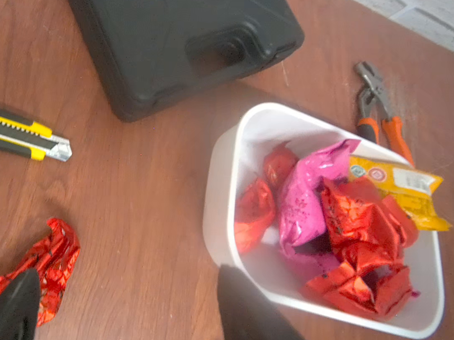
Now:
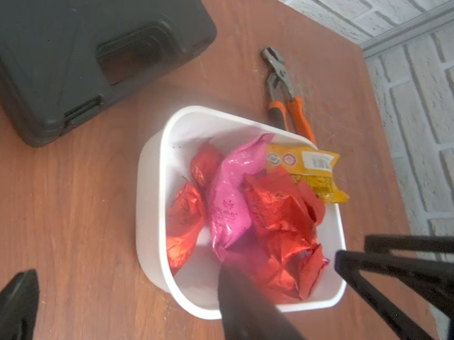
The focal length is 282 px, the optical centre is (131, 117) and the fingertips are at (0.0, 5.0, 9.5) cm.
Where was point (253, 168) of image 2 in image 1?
[331, 173]
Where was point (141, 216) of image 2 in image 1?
[210, 200]
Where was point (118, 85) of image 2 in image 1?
[202, 77]
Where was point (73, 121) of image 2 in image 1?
[160, 101]
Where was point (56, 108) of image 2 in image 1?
[149, 87]
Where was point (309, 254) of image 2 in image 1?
[392, 272]
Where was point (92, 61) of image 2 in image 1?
[182, 53]
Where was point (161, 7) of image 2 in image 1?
[248, 11]
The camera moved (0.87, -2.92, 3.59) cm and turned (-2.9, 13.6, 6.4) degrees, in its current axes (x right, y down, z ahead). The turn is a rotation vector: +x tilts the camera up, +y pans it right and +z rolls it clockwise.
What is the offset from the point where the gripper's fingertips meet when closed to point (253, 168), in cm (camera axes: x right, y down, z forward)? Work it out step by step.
In image 1: (331, 173)
Lens distortion: small
Without the rotation = (331, 173) rotated by (2.9, -13.6, -6.4) degrees = (246, 136)
Disparity in y = 136 − 168 = -32 px
Pixels from centre = 136 − 117 = 19 px
Depth = (focal length × move down − pixels from centre × move ahead) / disparity = (282 × (-2.92) − 19 × 3.59) / (-32) = (-823.44 − 68.21) / (-32) = -891.65 / (-32) = 27.9 cm
Right of the camera ≈ 12.0 cm
Down from the camera ≈ 4.7 cm
Offset = (right, down, depth) − fingertips = (12.0, 4.7, 27.9) − (0.0, 5.0, 9.5) = (12.0, -0.3, 18.4) cm
Is that point where the fingertips would close? no
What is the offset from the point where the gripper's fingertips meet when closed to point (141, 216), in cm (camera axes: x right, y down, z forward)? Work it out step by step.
In image 1: (210, 200)
Lens distortion: small
Without the rotation = (210, 200) rotated by (2.9, -13.6, -6.4) degrees = (148, 177)
Disparity in y = 177 − 216 = -39 px
Pixels from centre = 177 − 117 = 60 px
Depth = (focal length × move down − pixels from centre × move ahead) / disparity = (282 × (-2.92) − 60 × 3.59) / (-39) = (-823.44 − 215.4) / (-39) = -1038.84 / (-39) = 26.6 cm
Right of the camera ≈ 0.9 cm
Down from the camera ≈ 8.8 cm
Offset = (right, down, depth) − fingertips = (0.9, 8.8, 26.6) − (0.0, 5.0, 9.5) = (0.9, 3.8, 17.1) cm
Is that point where the fingertips would close? no
